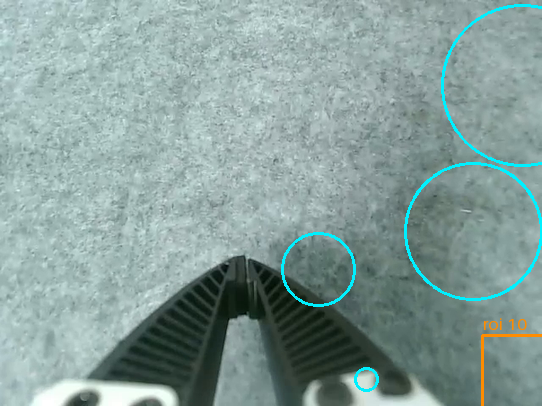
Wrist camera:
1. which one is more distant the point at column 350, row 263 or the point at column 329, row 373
Looking at the point at column 350, row 263 and the point at column 329, row 373, the one further back is the point at column 350, row 263.
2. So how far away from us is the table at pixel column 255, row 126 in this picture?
The distance from the camera to the table at pixel column 255, row 126 is 18.1 centimetres.
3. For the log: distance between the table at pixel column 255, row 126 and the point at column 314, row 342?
The distance of the table at pixel column 255, row 126 from the point at column 314, row 342 is about 11.6 centimetres.
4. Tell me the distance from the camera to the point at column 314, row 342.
Along the camera's viewing axis, the point at column 314, row 342 is 8.9 centimetres out.
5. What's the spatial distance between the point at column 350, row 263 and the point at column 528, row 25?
The distance separating the point at column 350, row 263 and the point at column 528, row 25 is roughly 15.0 centimetres.
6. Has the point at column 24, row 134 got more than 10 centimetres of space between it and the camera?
Yep
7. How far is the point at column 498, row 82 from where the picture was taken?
The point at column 498, row 82 is at a depth of 17.8 centimetres.
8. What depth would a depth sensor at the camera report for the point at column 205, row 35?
The point at column 205, row 35 lies at roughly 19.9 centimetres from the camera.
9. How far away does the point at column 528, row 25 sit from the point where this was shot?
From the lens, the point at column 528, row 25 is about 18.7 centimetres away.
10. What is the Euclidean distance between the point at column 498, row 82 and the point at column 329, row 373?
Straight-line distance, the point at column 498, row 82 to the point at column 329, row 373: 16.4 centimetres.
